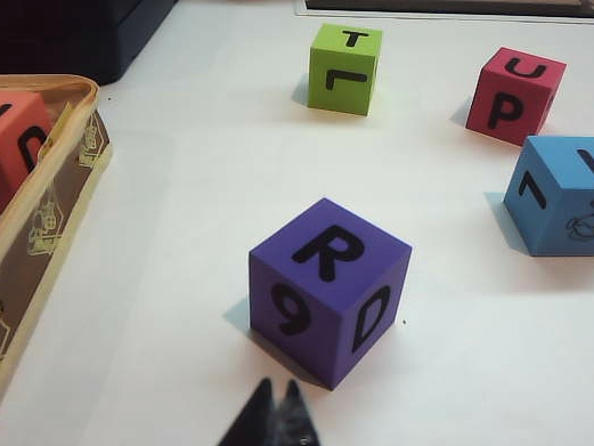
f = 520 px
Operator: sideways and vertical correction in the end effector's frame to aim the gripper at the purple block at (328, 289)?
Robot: Right by 0.3 in, then down by 2.0 in.
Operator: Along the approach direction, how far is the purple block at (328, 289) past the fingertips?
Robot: Approx. 3.7 in.
